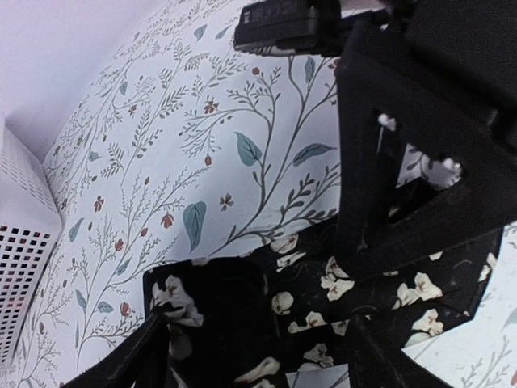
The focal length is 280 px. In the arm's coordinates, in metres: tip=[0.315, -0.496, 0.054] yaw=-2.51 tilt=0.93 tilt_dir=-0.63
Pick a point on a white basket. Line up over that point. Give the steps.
White basket: pixel (29, 216)
Where the gripper would land: (257, 329)
Error right in the image ~ -0.236 m
Error up in the image ~ 0.070 m
Image right, in the arm's axes = (cos(yaw), sin(yaw)) = (cos(-2.51), sin(-2.51)) = (-0.807, -0.590)
Image up, in the arm's axes = (-sin(yaw), cos(yaw)) = (0.590, -0.807)
Move = error right * image right + error up * image up = -0.236 * (-0.807, -0.590) + 0.070 * (0.590, -0.807) = (0.232, 0.083) m
Target = tip + move = (0.315, -0.496) + (0.232, 0.083) = (0.547, -0.413) m
Length of the move = sqrt(0.232**2 + 0.083**2) = 0.246 m
Lined up already (within 0.02 m)? 0.246 >= 0.02, so no
